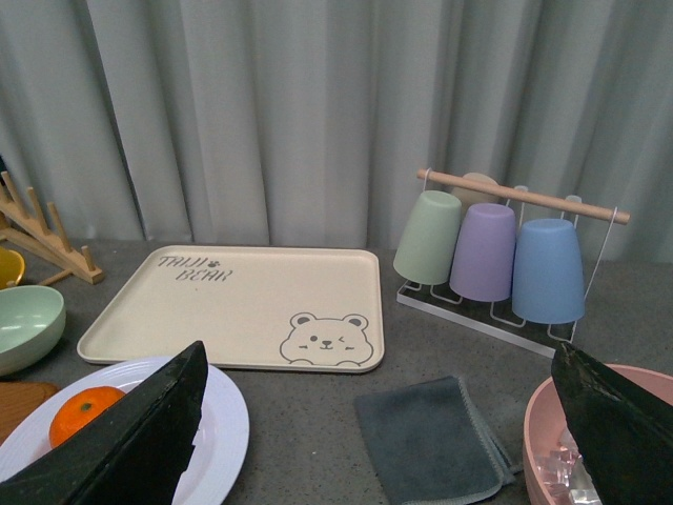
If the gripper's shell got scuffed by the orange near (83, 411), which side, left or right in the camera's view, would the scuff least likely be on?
Right

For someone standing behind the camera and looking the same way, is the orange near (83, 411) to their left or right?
Left

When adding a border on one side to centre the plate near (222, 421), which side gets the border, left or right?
Left

